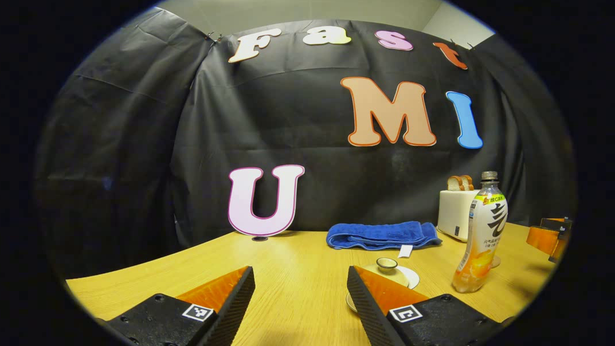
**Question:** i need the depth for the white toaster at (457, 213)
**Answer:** 16.1 in

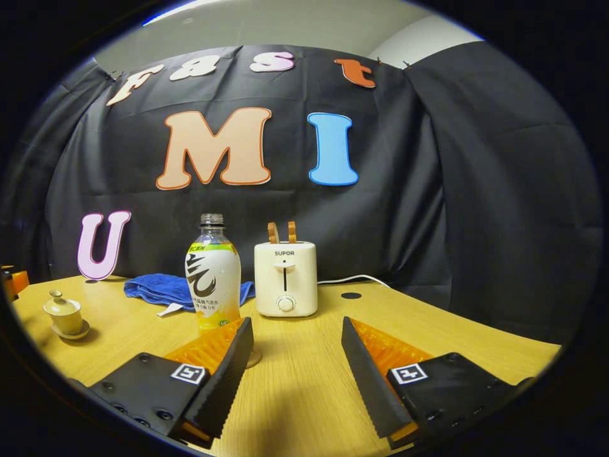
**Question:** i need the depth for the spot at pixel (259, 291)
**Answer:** 15.1 in

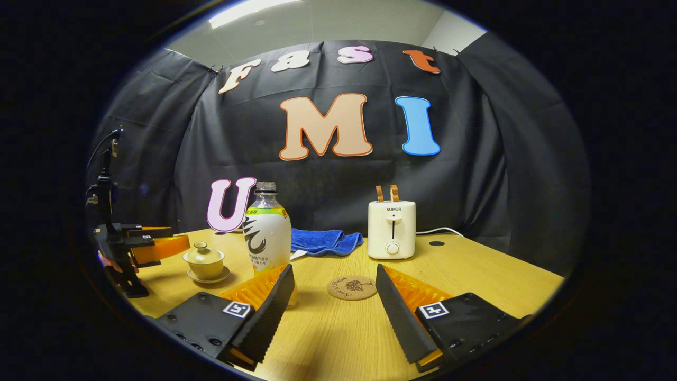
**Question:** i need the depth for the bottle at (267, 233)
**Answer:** 7.2 in

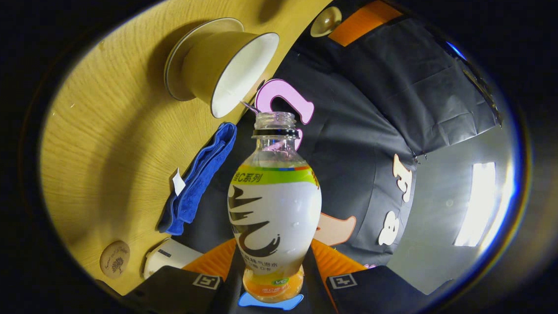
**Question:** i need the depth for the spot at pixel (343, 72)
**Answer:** 25.8 in

